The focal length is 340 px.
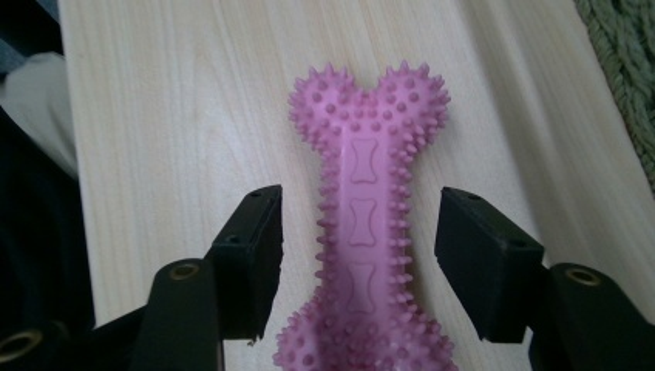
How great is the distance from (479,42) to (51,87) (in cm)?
29.6

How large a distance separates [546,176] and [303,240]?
0.099 metres

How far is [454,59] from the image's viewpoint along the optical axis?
0.471 ft

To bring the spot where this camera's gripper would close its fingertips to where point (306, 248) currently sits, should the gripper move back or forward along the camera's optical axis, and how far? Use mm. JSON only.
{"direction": "forward", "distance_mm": 26}

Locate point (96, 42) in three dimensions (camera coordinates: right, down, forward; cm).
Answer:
(-11.7, -7.2, 16.9)

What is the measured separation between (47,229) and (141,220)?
14.4 cm

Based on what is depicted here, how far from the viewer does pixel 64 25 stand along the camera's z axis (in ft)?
0.568

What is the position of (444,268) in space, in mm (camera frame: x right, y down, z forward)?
(33, 23, 94)

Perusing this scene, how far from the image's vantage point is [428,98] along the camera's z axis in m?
0.116

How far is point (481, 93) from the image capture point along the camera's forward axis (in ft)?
0.458

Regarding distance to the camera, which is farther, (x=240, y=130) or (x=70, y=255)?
(x=70, y=255)

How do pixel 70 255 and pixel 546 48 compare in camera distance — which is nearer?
pixel 546 48

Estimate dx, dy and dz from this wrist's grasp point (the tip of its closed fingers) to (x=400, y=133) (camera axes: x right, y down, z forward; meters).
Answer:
(0.017, -0.024, 0.004)

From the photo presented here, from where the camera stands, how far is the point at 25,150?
0.247 m

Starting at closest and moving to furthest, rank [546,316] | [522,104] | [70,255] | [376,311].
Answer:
1. [546,316]
2. [376,311]
3. [522,104]
4. [70,255]

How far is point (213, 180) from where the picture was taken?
0.488ft

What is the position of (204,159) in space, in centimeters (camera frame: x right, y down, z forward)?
(-5.5, -1.1, 15.1)

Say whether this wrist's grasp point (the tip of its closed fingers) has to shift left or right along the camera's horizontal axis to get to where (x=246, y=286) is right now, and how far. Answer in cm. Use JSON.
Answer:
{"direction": "left", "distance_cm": 2.6}

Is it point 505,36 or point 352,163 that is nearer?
point 352,163

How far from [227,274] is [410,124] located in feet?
0.252

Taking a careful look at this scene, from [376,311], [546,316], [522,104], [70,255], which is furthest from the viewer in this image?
[70,255]

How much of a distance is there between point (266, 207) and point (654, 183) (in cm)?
14.0

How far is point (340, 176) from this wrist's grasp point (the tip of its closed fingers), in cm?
1.0

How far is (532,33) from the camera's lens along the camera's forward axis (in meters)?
0.141

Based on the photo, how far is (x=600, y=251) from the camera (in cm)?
12.4

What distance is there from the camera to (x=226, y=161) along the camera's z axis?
14.9 centimetres

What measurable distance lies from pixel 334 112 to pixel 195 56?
0.086 metres
